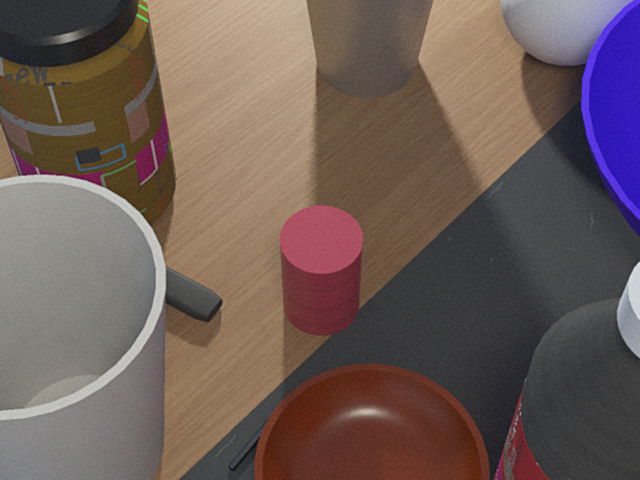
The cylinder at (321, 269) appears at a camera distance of four hundred thirty-seven millimetres.
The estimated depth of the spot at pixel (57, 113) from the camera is four hundred twenty-five millimetres.
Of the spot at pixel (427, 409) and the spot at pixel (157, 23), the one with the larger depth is the spot at pixel (157, 23).
